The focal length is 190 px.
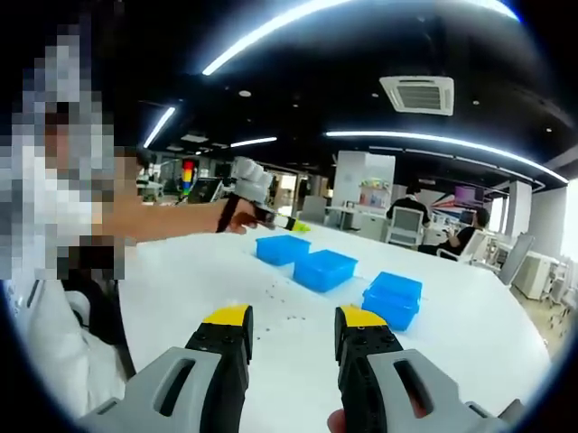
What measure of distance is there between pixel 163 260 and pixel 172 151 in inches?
230.66

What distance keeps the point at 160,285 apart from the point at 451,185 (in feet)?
19.68

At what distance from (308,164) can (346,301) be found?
478.3cm

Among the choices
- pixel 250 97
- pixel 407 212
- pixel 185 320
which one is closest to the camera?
pixel 185 320

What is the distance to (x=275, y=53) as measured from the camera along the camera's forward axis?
5.558ft

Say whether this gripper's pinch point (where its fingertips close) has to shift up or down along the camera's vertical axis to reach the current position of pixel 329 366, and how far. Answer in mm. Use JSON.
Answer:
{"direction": "down", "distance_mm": 157}

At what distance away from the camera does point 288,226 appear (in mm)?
399

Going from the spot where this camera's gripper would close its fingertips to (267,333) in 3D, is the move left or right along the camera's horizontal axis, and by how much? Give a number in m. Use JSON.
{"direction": "left", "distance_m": 0.052}

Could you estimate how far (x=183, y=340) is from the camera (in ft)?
0.68

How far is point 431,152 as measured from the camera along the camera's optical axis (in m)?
3.71

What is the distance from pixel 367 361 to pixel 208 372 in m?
0.06

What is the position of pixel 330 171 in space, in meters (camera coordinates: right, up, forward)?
(0.977, 1.211, 4.863)

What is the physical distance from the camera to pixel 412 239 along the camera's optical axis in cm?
225.6

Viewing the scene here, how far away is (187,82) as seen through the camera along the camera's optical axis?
2.28m

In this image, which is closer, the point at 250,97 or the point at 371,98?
the point at 371,98

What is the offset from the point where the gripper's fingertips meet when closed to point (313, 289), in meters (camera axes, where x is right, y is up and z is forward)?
(0.040, -0.120, 0.320)

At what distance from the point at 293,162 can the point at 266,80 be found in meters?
2.68

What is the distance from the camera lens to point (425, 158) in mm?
4168

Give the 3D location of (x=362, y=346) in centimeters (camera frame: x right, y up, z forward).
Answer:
(2.9, -5.4, 6.3)

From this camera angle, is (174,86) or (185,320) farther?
(174,86)

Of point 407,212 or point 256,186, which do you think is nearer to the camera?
point 256,186

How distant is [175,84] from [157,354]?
380.2cm

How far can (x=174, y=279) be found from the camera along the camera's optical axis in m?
0.37

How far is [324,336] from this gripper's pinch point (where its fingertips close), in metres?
0.22

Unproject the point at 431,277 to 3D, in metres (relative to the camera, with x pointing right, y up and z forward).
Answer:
(0.521, -0.224, 0.557)

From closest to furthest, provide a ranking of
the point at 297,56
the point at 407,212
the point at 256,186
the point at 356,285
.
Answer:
1. the point at 256,186
2. the point at 356,285
3. the point at 297,56
4. the point at 407,212

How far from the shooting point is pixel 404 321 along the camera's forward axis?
28.1 centimetres
